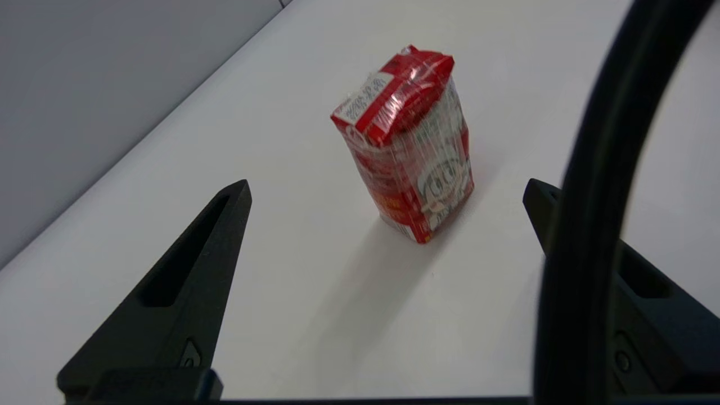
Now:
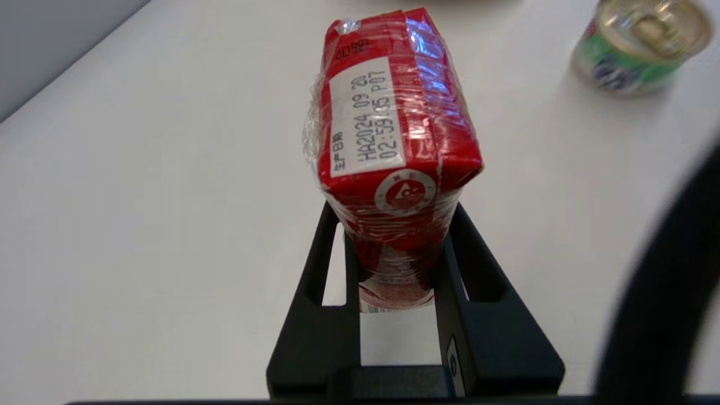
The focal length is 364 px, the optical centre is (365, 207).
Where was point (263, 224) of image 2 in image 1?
hidden
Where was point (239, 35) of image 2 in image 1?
[351, 18]
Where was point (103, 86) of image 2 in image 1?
[249, 68]
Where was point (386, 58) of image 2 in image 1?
moved
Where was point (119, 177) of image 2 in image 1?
[257, 126]
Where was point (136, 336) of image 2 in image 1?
[264, 233]
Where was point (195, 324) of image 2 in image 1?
[309, 223]
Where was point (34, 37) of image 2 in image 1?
[208, 37]
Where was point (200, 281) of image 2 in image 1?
[314, 193]
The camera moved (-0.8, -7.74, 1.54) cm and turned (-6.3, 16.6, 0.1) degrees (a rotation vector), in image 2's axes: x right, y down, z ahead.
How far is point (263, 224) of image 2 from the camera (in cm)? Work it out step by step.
In image 1: hidden, so can't triangulate
Depth: about 21.9 cm
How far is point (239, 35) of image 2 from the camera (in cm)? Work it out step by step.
In image 1: (351, 18)
Lens distortion: small
With the camera's turn undone = (351, 18) rotated by (6.3, -16.6, -0.1) degrees = (236, -49)
Disparity in y = -49 - 35 = -84 px
Pixels from centre = -49 - 207 = -256 px
Depth = (focal length * move down - pixels from centre * move ahead) / disparity = (364 * (-7.74) - (-256) * 1.54) / (-84) = (-2817.36 - (-394.24)) / (-84) = -2423.12 / (-84) = 28.8 cm
